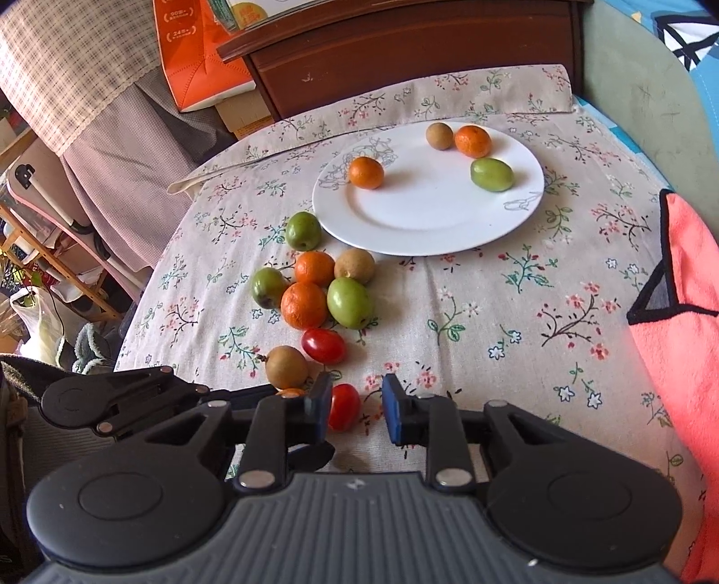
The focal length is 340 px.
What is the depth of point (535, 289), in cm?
19.3
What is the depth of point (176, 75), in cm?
41.9
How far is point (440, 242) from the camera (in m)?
0.220
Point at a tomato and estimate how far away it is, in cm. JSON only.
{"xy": [343, 406], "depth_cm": 17.4}
